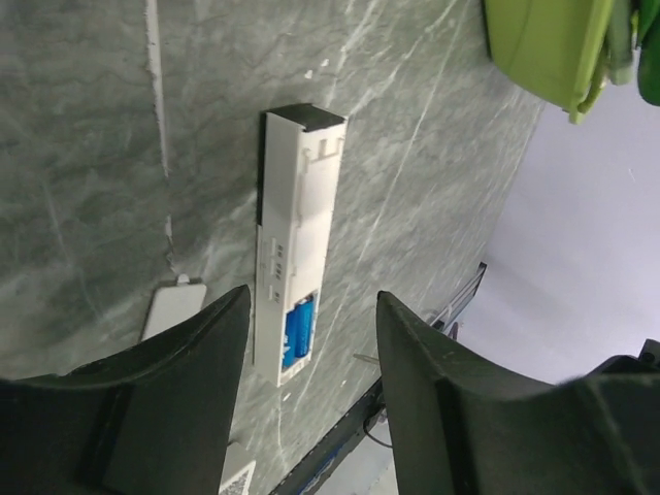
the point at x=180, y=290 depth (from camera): 162 mm
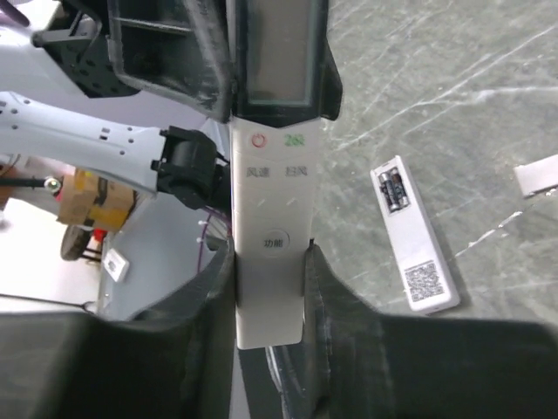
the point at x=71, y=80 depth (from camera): 269 mm
